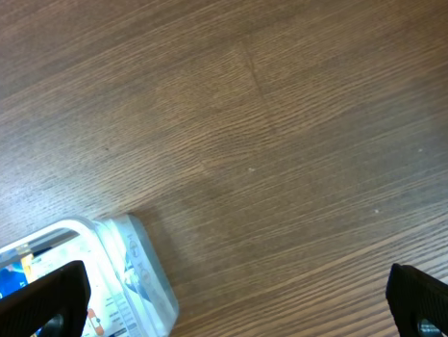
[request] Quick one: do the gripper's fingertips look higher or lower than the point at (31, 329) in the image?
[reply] higher
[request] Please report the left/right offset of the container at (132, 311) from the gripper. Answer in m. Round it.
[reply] left 0.09 m
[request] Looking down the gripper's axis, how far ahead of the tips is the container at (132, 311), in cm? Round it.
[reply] approximately 10 cm
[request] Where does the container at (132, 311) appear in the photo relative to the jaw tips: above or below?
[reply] below
